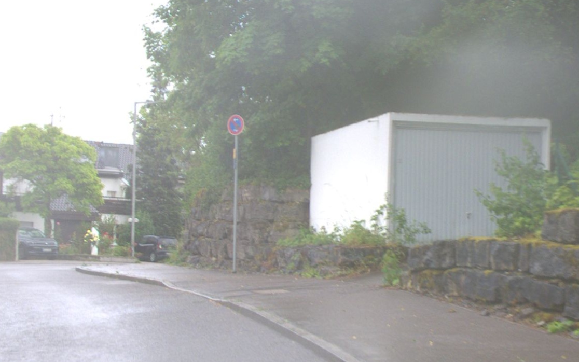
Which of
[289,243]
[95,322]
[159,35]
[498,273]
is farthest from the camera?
[159,35]

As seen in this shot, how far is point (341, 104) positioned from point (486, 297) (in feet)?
56.9

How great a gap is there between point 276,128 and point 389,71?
2.95 metres

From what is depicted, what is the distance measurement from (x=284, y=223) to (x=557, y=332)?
808 inches

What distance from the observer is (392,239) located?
2950cm

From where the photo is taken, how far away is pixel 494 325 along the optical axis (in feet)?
55.7

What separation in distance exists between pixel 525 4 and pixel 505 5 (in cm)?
83

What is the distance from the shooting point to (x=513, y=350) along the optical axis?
14.6 m

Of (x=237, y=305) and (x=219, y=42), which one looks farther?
(x=219, y=42)

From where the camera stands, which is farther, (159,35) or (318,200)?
(159,35)

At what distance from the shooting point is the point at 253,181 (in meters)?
39.3

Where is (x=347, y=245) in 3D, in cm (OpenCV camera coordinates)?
(99, 108, 2996)

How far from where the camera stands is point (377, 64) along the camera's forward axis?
38624 millimetres

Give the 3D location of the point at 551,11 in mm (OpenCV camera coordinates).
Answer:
(5290, -3392, 35930)

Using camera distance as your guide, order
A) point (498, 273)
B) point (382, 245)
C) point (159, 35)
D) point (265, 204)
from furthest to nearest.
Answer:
point (159, 35)
point (265, 204)
point (382, 245)
point (498, 273)

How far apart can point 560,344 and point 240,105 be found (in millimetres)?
25762

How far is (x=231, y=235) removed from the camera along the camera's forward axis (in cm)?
4106

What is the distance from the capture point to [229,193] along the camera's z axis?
140ft

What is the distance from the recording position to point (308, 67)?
1635 inches

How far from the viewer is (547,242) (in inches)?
742

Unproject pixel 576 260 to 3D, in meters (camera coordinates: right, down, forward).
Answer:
(2.88, 0.80, 17.84)

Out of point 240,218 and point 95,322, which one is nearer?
point 95,322

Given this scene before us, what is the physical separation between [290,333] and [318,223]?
59.9 ft
